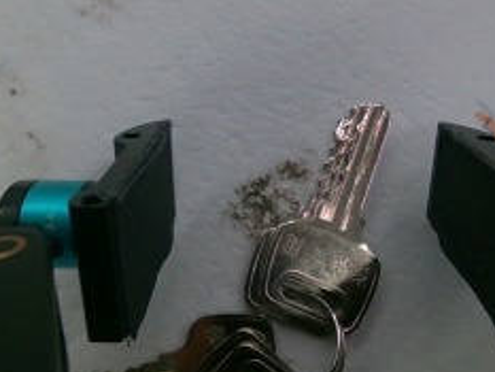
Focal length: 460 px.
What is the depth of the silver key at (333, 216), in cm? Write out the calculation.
Physical size ≈ 5.4 cm
Opposite edges: (298, 322), (371, 104)
Size in pixels = √((371 - 298)² + (322 - 104)²) = 230 px
Depth = focal length × physical size / size in pixels = 460 × 5.4 / 230 = 10.8 cm
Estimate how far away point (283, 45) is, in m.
0.122
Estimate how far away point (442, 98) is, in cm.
11.6
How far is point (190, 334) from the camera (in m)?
0.103
